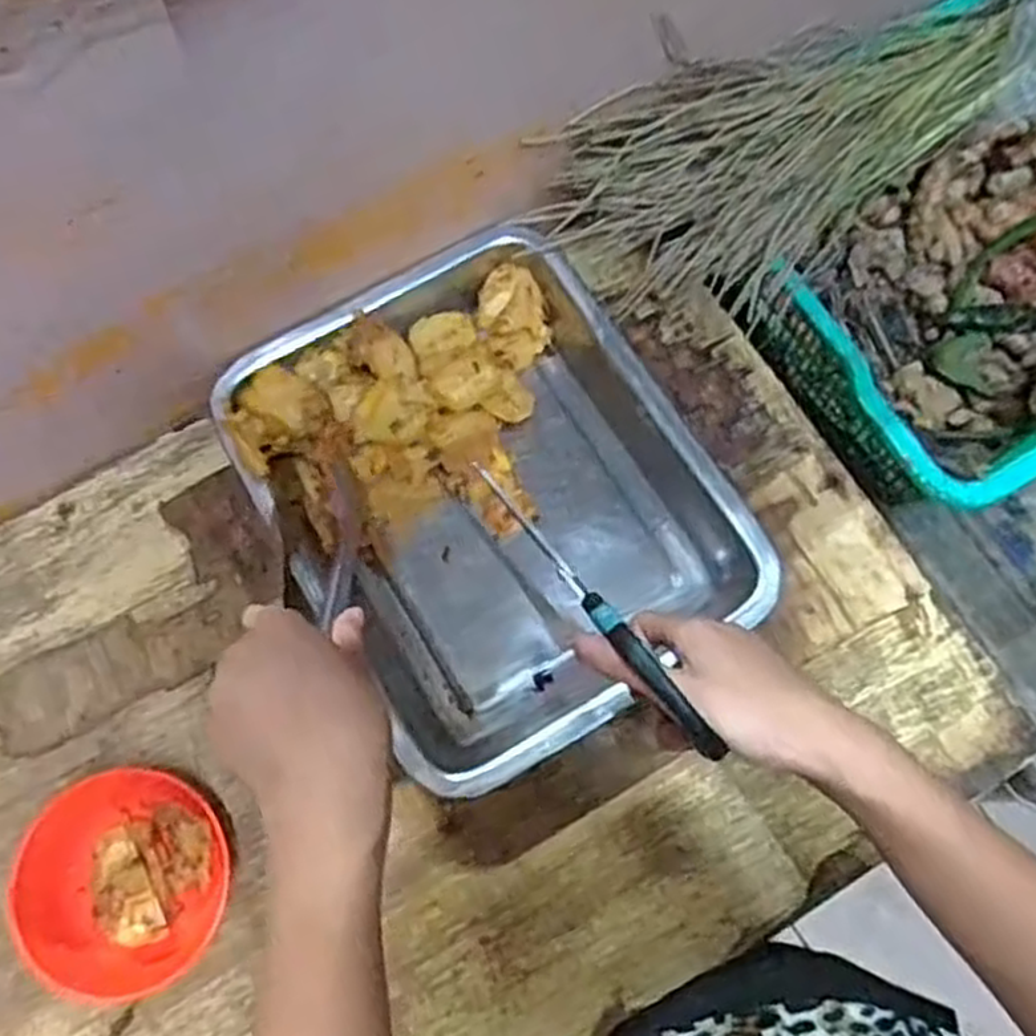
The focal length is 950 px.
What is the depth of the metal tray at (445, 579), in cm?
58.1
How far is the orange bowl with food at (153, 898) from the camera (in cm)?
51.3
